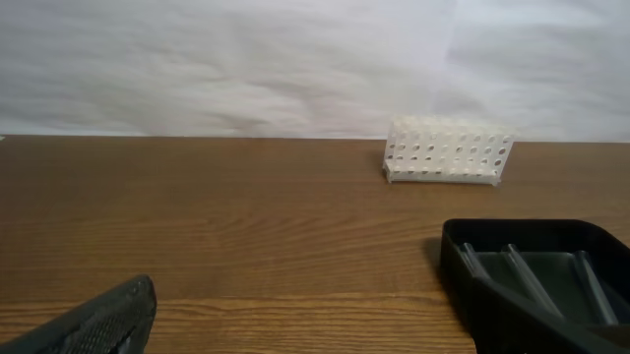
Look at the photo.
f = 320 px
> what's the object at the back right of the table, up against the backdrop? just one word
rack
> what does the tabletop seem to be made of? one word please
wood
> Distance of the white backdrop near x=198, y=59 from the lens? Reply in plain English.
The camera is 57 centimetres from the white backdrop near x=198, y=59.
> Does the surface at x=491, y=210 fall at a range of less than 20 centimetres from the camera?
No
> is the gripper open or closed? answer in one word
open
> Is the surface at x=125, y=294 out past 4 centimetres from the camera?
Yes
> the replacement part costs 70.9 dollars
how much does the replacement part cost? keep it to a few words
70.9 dollars
